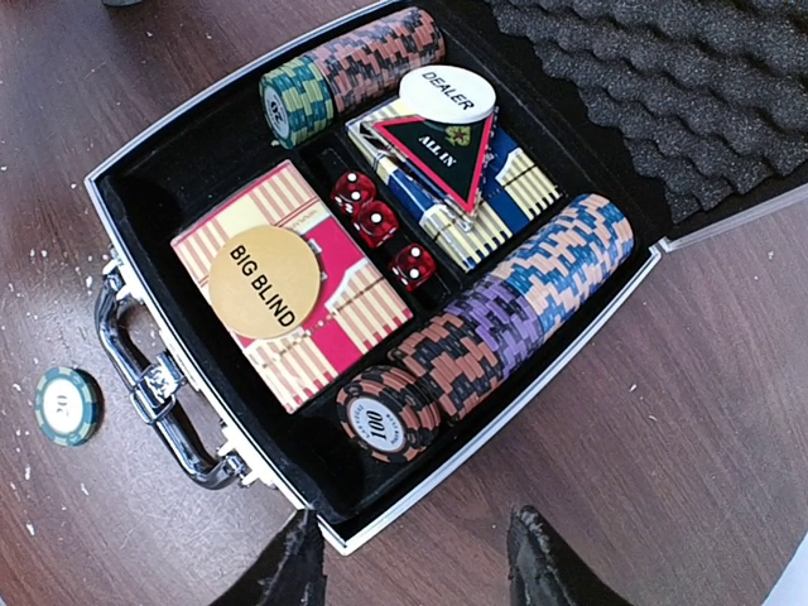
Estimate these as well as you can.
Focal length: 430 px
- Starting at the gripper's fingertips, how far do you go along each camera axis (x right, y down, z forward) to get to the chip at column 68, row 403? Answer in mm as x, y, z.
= (-170, -4, 68)
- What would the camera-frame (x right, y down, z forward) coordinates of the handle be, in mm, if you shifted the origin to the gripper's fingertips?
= (-109, -19, 63)
